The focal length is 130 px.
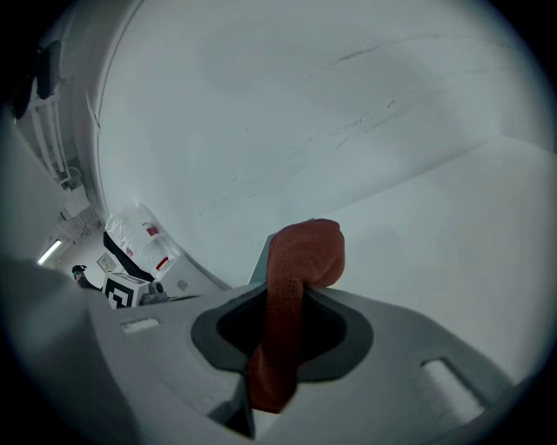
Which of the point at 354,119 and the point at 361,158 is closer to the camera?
the point at 354,119

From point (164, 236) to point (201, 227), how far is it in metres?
0.498

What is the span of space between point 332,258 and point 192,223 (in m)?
0.667

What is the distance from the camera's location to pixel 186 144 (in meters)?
0.357

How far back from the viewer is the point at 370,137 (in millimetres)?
234

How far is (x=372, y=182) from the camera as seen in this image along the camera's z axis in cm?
28.5

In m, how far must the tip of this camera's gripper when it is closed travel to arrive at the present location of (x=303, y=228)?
0.055

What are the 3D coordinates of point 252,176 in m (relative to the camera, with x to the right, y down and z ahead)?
(-0.077, -0.128, 0.365)

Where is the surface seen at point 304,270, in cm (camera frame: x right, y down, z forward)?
(1.9, 3.9, 9.6)

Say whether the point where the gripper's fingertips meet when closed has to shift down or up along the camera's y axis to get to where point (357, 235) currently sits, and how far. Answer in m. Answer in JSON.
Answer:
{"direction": "up", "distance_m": 0.023}

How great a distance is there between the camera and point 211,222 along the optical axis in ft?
1.721

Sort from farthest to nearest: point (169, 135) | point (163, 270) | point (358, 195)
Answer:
point (163, 270), point (169, 135), point (358, 195)

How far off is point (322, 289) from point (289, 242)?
0.151ft

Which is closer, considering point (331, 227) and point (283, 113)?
point (331, 227)

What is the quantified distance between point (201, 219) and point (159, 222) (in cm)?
48.5

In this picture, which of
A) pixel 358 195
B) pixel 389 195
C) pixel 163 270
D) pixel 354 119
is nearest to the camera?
pixel 354 119

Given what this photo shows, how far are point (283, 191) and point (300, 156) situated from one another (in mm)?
107

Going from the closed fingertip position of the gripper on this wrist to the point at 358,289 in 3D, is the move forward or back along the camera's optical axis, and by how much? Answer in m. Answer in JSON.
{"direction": "forward", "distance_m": 0.048}

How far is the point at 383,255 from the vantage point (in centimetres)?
16.7

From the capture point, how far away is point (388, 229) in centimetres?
19.3

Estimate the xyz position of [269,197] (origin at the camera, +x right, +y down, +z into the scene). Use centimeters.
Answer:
(-3.1, -6.8, 39.0)

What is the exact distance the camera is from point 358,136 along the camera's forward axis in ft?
0.793

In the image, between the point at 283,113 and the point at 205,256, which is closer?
the point at 283,113

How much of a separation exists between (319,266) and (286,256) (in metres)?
0.028

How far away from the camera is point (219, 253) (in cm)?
64.3

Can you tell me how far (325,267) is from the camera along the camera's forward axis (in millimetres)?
102

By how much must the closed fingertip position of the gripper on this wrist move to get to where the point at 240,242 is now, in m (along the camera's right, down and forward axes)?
(-0.158, 0.039, 0.433)
